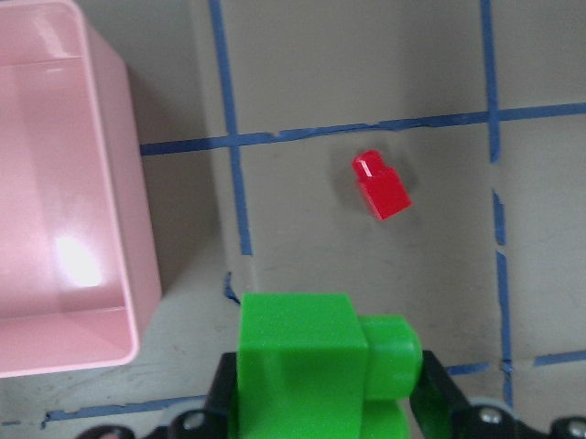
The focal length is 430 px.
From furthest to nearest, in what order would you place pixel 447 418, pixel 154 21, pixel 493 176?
pixel 493 176
pixel 154 21
pixel 447 418

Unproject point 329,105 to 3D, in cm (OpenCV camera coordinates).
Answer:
(3.0, -10.1, 37.7)

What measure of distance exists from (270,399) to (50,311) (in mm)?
344

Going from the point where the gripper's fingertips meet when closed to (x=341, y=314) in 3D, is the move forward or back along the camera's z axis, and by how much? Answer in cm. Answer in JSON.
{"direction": "back", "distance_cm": 2.7}

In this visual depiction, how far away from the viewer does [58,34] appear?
301 mm

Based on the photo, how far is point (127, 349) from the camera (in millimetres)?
311

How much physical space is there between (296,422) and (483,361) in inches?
13.68

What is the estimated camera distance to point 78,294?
0.385m

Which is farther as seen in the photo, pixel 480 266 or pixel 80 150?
pixel 480 266

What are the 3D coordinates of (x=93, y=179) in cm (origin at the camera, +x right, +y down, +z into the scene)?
(-17.6, -3.5, 37.2)

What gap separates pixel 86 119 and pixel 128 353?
0.203m

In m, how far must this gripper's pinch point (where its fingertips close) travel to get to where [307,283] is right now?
0.233

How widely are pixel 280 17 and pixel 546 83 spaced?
0.244 metres

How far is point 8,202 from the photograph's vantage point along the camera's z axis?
1.221 feet

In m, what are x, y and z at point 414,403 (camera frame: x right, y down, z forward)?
(0.036, 0.056, 0.128)

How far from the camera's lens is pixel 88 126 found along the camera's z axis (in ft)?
1.205

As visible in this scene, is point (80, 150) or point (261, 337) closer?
point (261, 337)

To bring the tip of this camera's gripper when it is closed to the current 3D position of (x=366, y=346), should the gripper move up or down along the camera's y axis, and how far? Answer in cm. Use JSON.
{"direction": "up", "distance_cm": 2.2}

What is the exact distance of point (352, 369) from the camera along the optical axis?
0.396ft

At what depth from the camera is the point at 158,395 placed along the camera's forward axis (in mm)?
400

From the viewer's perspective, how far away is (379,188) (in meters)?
0.367

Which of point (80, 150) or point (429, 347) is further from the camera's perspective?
point (429, 347)

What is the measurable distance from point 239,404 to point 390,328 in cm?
5.1

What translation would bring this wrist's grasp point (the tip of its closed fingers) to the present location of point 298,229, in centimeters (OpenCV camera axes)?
(-0.8, -4.9, 22.7)

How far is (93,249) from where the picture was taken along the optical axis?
14.96 inches

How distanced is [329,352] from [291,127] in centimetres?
28.5

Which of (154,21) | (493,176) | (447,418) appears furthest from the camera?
(493,176)
